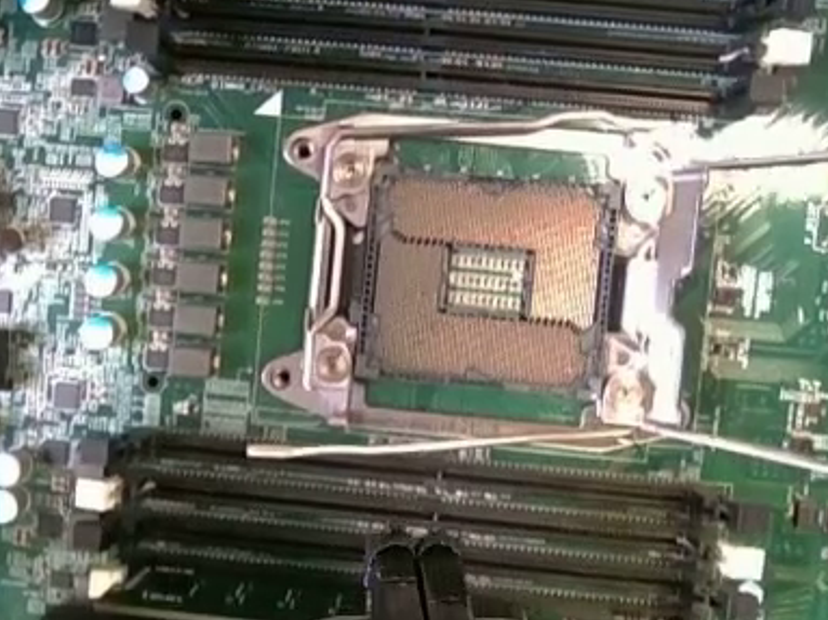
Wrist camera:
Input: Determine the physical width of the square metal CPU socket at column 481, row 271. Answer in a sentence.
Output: The square metal CPU socket at column 481, row 271 is roughly 6.0 cm across.
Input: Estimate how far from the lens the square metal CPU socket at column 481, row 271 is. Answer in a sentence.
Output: The distance between the camera and the square metal CPU socket at column 481, row 271 comes out to 20.6 cm.
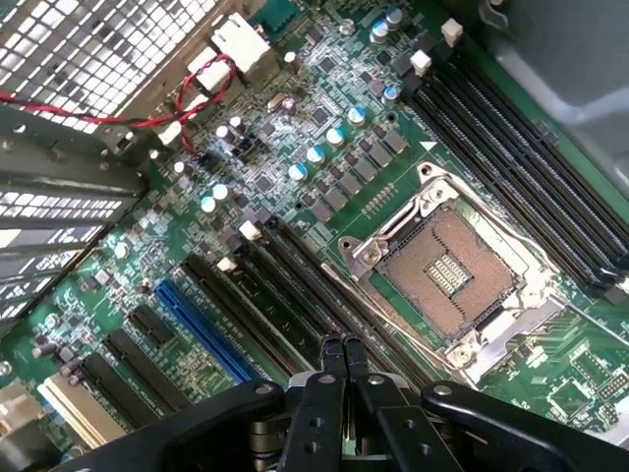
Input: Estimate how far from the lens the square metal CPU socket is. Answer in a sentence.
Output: The distance between the camera and the square metal CPU socket comes out to 20.1 cm.
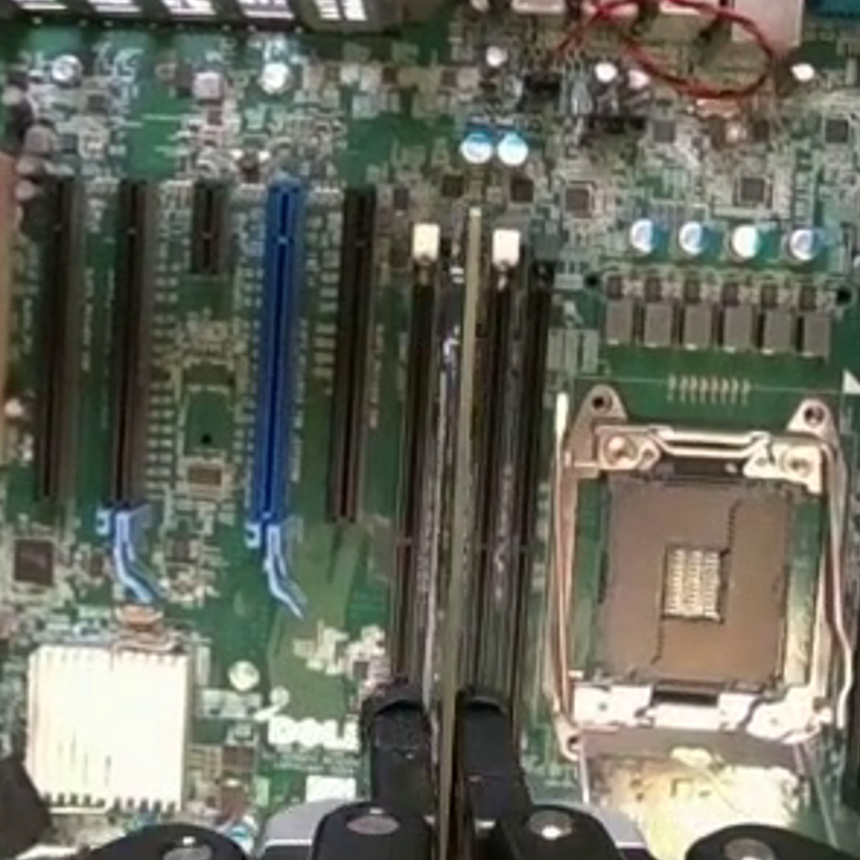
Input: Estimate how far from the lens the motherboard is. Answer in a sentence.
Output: The distance between the camera and the motherboard comes out to 30.9 cm.
